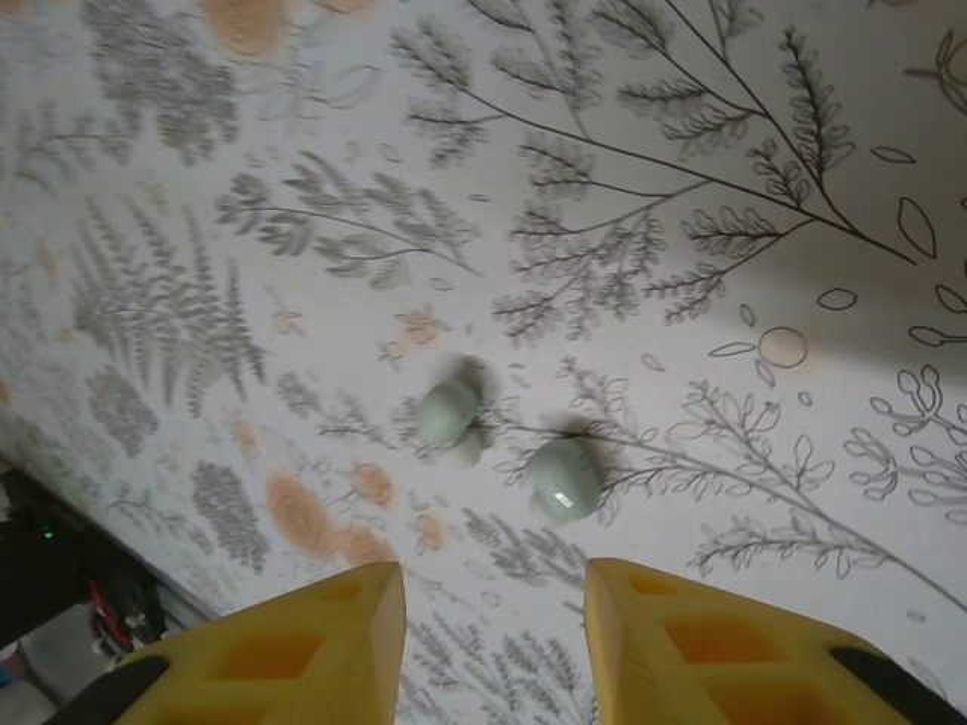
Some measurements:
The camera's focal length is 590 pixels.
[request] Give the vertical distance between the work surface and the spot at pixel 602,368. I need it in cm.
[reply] 0.0
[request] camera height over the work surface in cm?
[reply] 12.5
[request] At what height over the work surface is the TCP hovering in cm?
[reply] 6.5
